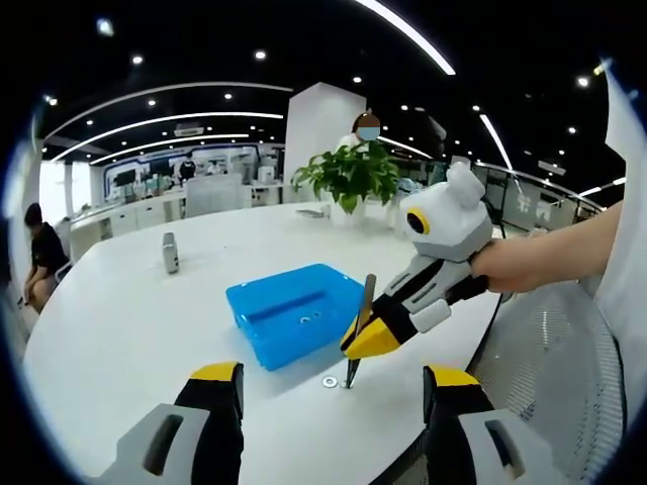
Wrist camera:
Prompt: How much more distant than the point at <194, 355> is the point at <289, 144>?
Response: ~2.66m

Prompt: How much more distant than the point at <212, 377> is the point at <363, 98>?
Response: ~2.43m

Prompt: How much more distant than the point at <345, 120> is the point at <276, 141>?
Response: ~1.80m

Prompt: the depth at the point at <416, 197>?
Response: ~0.17m

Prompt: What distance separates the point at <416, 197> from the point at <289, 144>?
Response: ~3.32m

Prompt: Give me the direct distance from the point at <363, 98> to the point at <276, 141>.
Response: ~2.60m

